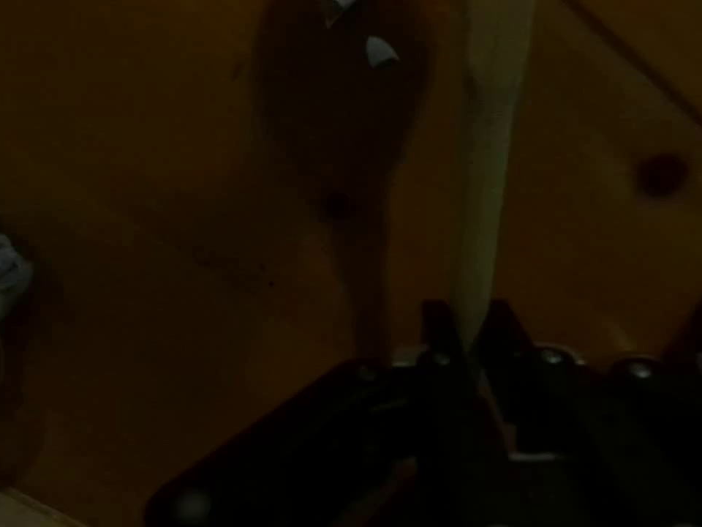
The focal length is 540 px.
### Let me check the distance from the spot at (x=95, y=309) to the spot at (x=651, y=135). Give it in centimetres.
22.6 cm

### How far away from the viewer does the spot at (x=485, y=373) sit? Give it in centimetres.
15.9 cm

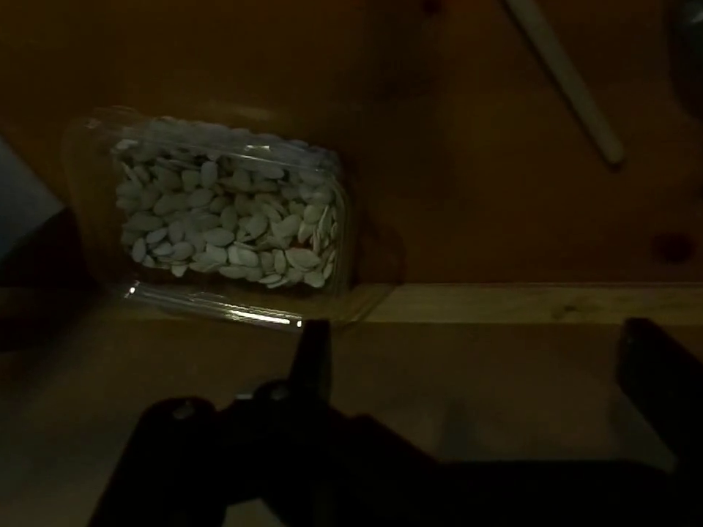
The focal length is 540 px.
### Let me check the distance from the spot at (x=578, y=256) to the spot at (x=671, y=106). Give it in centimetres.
11.8 cm

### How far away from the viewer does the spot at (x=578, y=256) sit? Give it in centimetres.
38.6 cm

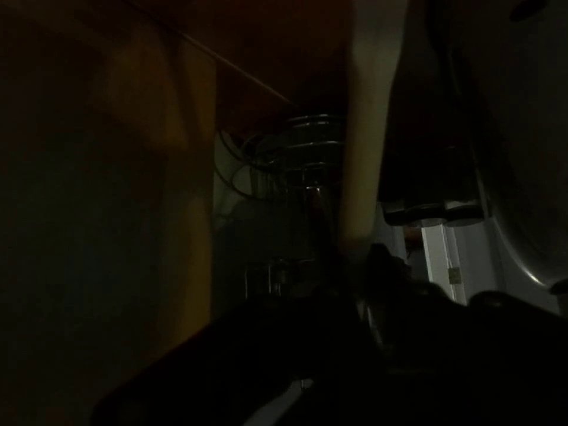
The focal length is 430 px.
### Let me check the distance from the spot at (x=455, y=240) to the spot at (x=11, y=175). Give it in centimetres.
147.9 cm

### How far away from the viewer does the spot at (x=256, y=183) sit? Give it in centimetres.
52.2 cm

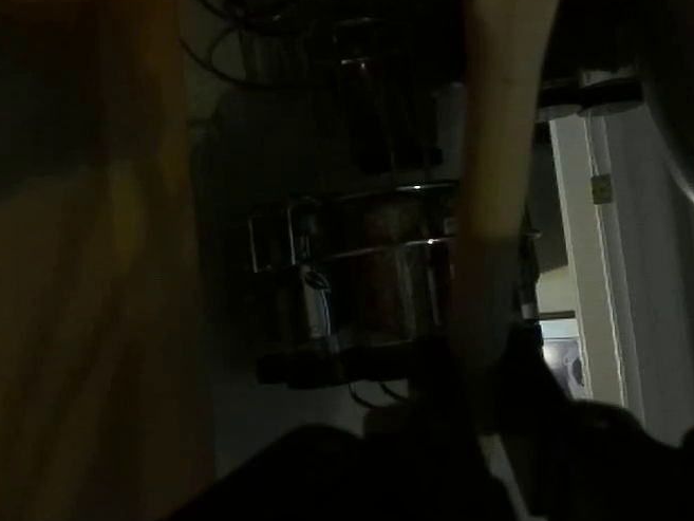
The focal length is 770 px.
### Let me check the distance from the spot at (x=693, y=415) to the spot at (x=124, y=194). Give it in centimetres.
153.9 cm

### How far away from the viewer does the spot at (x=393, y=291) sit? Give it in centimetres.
38.3 cm

